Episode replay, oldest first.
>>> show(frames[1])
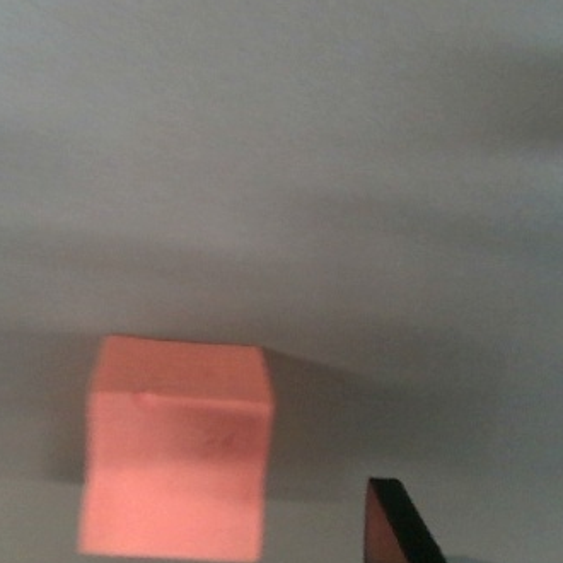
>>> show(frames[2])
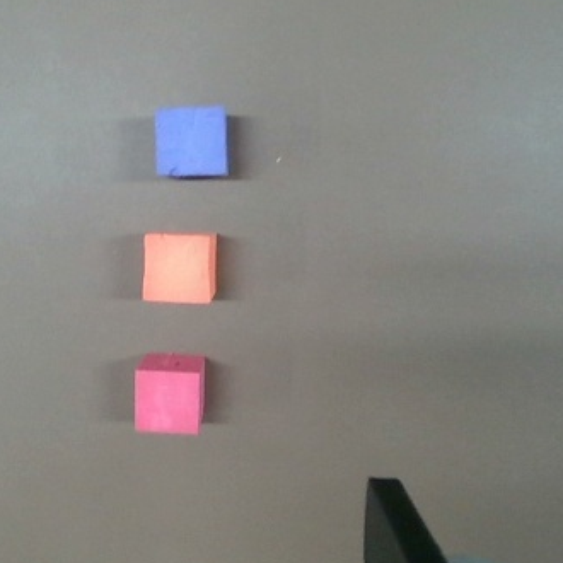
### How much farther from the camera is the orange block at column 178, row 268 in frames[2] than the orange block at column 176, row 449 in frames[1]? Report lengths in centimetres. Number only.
37.8

